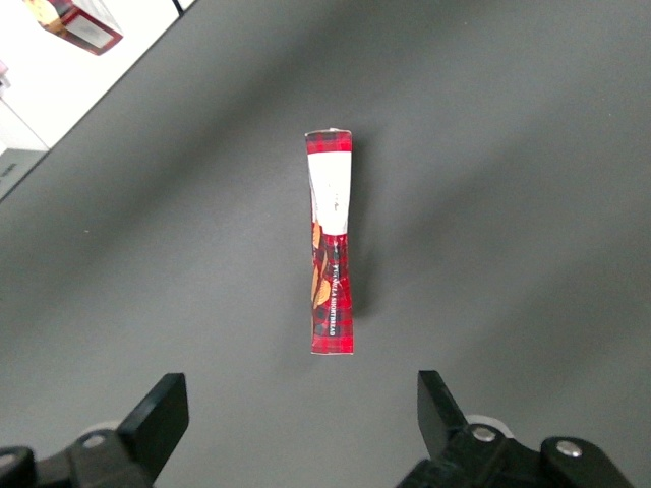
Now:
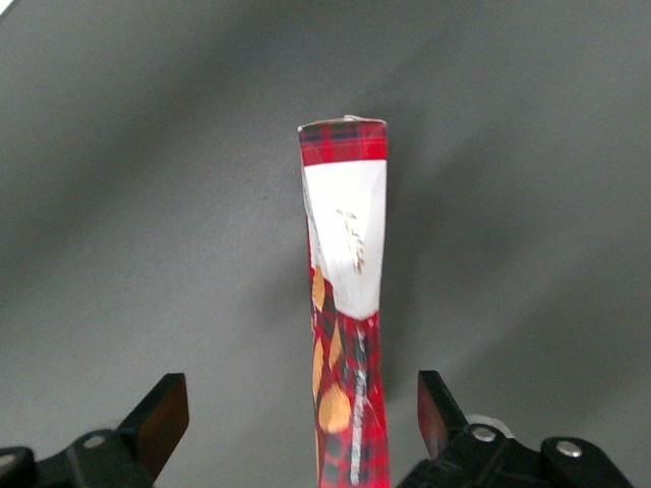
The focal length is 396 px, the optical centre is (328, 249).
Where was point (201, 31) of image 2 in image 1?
[250, 75]
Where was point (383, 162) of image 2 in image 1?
[349, 152]
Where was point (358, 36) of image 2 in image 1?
[345, 79]
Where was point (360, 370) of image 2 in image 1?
[335, 265]
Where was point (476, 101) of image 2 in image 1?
[418, 120]
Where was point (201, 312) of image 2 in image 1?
[242, 251]
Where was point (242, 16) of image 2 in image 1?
[275, 67]
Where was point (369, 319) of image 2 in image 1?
[341, 236]
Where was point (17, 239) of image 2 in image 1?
[130, 200]
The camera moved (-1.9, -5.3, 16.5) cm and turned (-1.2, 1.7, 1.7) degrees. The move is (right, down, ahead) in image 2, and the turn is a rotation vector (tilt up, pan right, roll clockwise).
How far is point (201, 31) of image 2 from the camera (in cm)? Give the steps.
Same point in image 1: (250, 75)
Lens distortion: small
Corrected for the turn = (250, 75) rotated by (1.2, -1.7, -1.7) degrees = (232, 66)
Disparity in y = 66 - 31 = 35 px
Pixels from centre = 66 - 249 = -183 px
Depth = (focal length · move down - pixels from centre · move ahead) / disparity = (396 · (-5.3) - (-183) · 16.5) / 35 = (-2098.8 - (-3019.5)) / 35 = 920.7 / 35 = 26.3 cm
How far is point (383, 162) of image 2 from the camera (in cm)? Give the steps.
Same point in image 1: (349, 152)
Lens distortion: small
Corrected for the turn = (349, 152) rotated by (1.2, -1.7, -1.7) degrees = (334, 143)
Disparity in x = 334 - 383 = -49 px
Pixels from centre = 334 - 328 = 6 px
Depth = (focal length · move right - pixels from centre · move ahead) / disparity = (396 · (-1.9) - 6 · 16.5) / (-49) = (-752.4 - 99) / (-49) = -851.4 / (-49) = 17.4 cm
